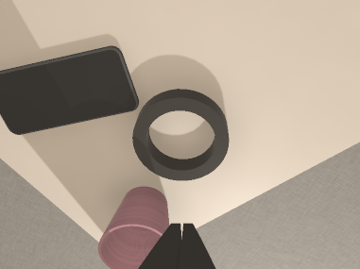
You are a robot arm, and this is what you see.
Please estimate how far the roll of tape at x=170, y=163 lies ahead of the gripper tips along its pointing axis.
26.3 centimetres

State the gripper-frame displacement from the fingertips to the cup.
9.0 centimetres left, 24.6 centimetres down, 23.9 centimetres forward

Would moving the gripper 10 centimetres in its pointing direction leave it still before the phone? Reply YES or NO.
YES

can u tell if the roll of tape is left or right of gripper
left

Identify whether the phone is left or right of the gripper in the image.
left

